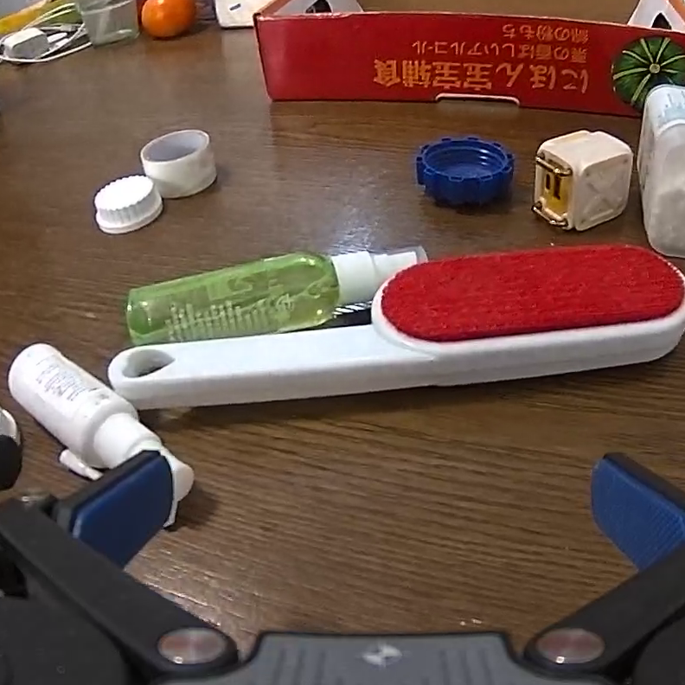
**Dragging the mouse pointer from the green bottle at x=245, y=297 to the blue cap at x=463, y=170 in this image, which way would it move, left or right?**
right

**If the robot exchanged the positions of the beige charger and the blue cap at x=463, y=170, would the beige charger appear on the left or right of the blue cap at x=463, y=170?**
left

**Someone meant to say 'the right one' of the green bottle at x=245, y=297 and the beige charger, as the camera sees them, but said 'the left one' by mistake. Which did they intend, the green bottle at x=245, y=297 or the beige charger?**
the beige charger

